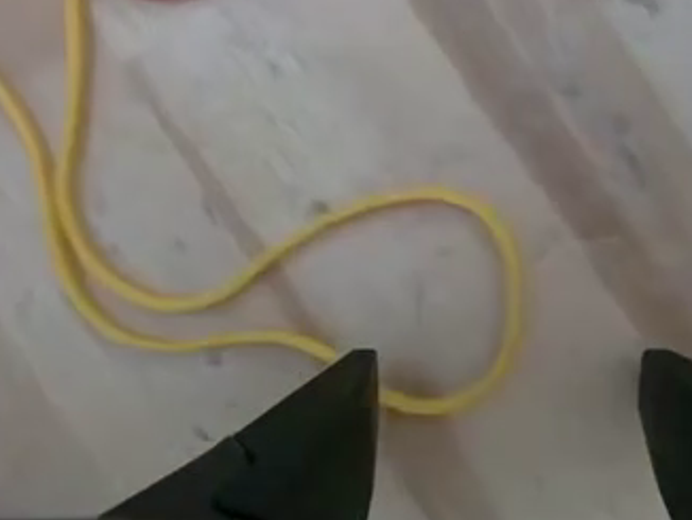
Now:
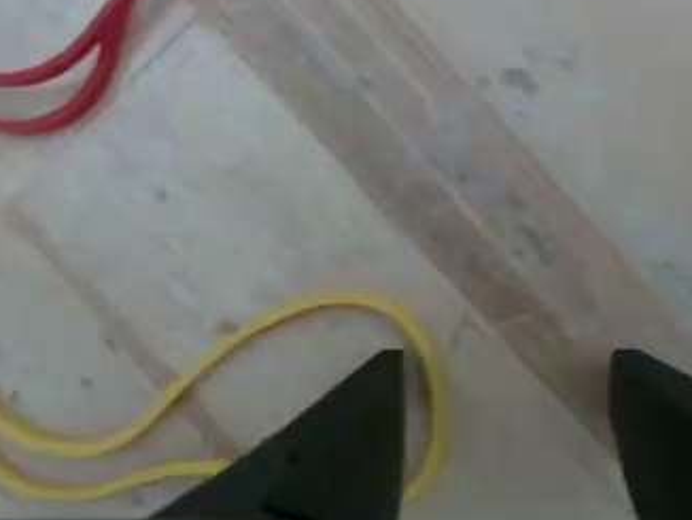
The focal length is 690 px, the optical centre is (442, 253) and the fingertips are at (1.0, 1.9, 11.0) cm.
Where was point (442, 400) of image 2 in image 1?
[519, 307]
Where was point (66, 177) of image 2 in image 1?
[186, 43]
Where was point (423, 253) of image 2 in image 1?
[521, 161]
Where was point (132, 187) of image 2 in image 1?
[248, 60]
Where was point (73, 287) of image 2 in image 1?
[180, 151]
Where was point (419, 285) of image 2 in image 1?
[512, 192]
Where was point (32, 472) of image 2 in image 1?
[123, 319]
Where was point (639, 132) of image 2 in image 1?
out of view
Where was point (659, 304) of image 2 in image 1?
out of view
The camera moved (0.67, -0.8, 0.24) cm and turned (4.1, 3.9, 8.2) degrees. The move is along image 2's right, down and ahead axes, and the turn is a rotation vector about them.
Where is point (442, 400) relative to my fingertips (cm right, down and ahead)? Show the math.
In image 1: (519, 307)
Lens distortion: small
With the camera's turn undone = (519, 307) rotated by (-4.1, -3.9, -8.2) degrees = (483, 348)
Parallax in y = 348 − 400 = -52 px
Pixels from centre = 348 − 253 = 95 px
Depth = (focal length × move down − pixels from centre × move ahead) ÷ parallax = (690 × (-0.8) − 95 × 0.24) ÷ (-52) = (-552 − 22.8) ÷ (-52) = -574.8 ÷ (-52) = 11.1 cm
Right of the camera = (x − centre x) × depth ÷ focal length = (442 − 442) × 11.1 ÷ 690 = 0.0 cm
Down from the camera = (y − centre y) × depth ÷ focal length = (400 − 253) × 11.1 ÷ 690 = 2.4 cm
From the fingertips = (right, down, depth) − fingertips = (0.0, 2.4, 11.1) − (1.0, 1.9, 11.0) = (-1.0, 0.5, 0.1) cm
If I closed now, would that point be between the fingertips? yes
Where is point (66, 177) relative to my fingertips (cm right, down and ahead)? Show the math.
In image 1: (186, 43)
Lens distortion: small
With the camera's turn undone = (186, 43) rotated by (-4.1, -3.9, -8.2) degrees = (112, 133)
Parallax in x = 112 − 66 = 46 px
Pixels from centre = 112 − 442 = -330 px
Depth = (focal length × move right − pixels from centre × move ahead) ÷ parallax = (690 × 0.67 − (-330) × 0.24) ÷ 46 = (462.3 − (-79.2)) ÷ 46 = 541.5 ÷ 46 = 11.8 cm
Right of the camera = (x − centre x) × depth ÷ focal length = (66 − 442) × 11.8 ÷ 690 = -6.4 cm
Down from the camera = (y − centre y) × depth ÷ focal length = (177 − 253) × 11.8 ÷ 690 = -1.3 cm
From the fingertips = (right, down, depth) − fingertips = (-6.4, -1.3, 11.8) − (1.0, 1.9, 11.0) = (-7.4, -3.2, 0.8) cm
If I closed now, would that point be between the fingertips? no
